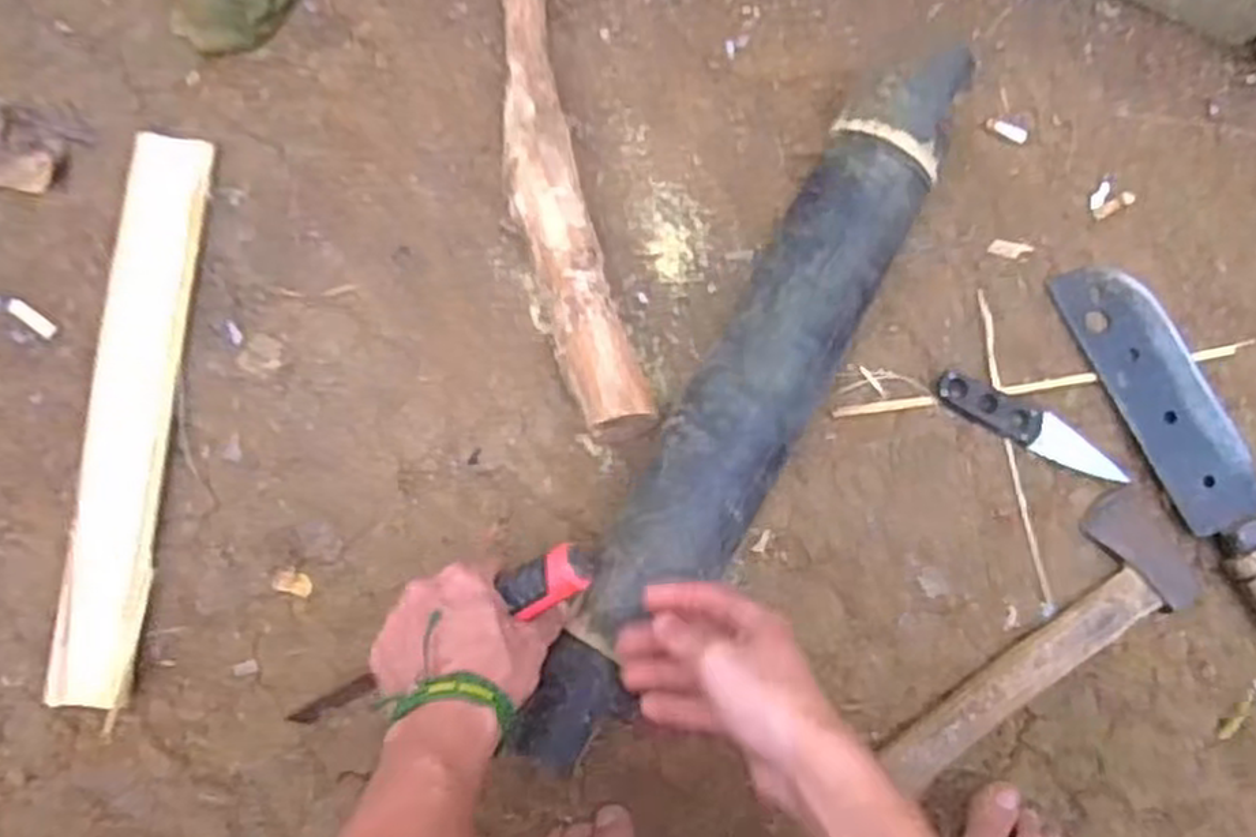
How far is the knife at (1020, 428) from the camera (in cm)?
70.3
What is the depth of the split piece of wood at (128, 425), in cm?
66.6
